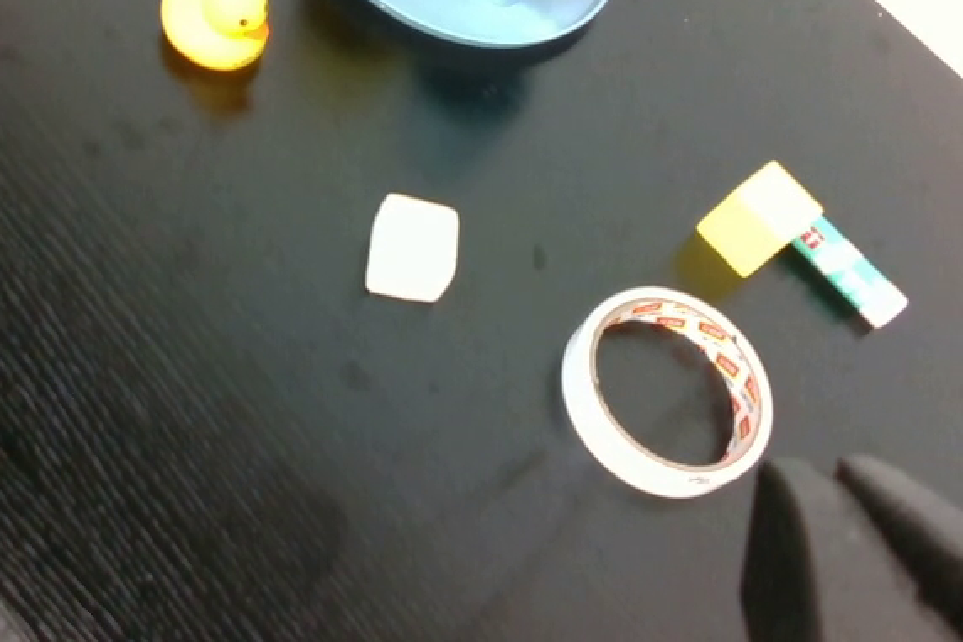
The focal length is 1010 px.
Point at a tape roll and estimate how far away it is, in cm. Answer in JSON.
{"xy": [669, 309], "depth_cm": 47.8}
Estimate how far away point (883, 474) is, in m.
0.108
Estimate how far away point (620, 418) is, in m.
0.460
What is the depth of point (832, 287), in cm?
54.1
